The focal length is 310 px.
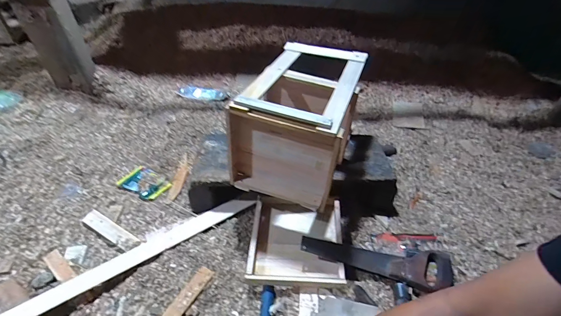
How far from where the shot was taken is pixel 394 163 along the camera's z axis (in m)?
0.996

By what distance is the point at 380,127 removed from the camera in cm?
112.2

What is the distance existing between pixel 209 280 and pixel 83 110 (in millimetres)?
789

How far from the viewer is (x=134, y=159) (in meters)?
0.942

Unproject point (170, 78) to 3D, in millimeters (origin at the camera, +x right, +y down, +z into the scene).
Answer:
(-430, -309, 1204)

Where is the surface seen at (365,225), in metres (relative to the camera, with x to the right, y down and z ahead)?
(0.213, 0.171, 0.779)

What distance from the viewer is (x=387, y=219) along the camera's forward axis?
2.631 ft

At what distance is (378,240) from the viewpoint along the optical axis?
0.746 metres

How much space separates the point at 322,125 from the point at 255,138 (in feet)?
0.523

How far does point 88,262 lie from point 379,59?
1.126 meters

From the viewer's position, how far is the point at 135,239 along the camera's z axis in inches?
27.78

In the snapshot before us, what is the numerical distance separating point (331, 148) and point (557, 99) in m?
1.223

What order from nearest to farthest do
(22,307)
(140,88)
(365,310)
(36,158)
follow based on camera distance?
(365,310)
(22,307)
(36,158)
(140,88)

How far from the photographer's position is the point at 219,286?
66.1cm

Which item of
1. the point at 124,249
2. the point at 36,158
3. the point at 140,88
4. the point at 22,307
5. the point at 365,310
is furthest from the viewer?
the point at 140,88

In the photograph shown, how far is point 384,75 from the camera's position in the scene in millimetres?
1235

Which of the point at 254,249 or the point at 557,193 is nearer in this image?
the point at 254,249

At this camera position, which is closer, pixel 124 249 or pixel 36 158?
pixel 124 249

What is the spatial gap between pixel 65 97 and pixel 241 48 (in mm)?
646

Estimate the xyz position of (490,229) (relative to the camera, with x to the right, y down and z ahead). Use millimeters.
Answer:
(546, 185, 802)

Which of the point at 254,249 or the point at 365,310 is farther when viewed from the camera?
the point at 254,249

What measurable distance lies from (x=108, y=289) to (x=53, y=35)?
80.8cm

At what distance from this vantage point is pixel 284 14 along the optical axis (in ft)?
3.639
